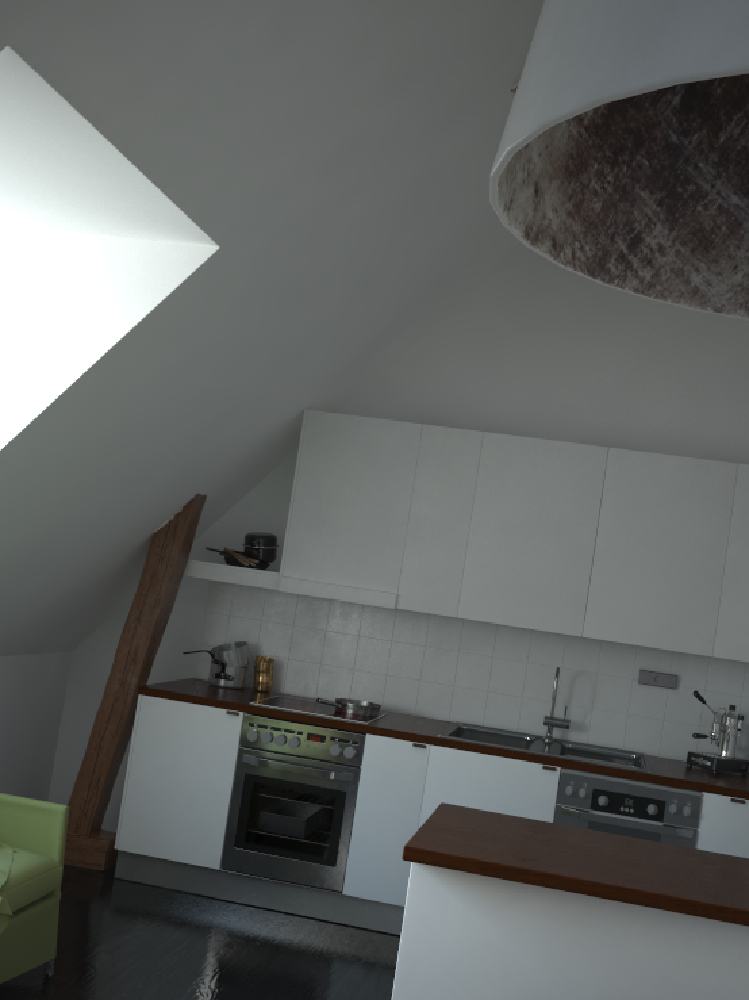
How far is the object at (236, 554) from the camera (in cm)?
621.6
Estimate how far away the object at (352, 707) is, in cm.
590.9
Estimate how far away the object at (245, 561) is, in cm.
616.5
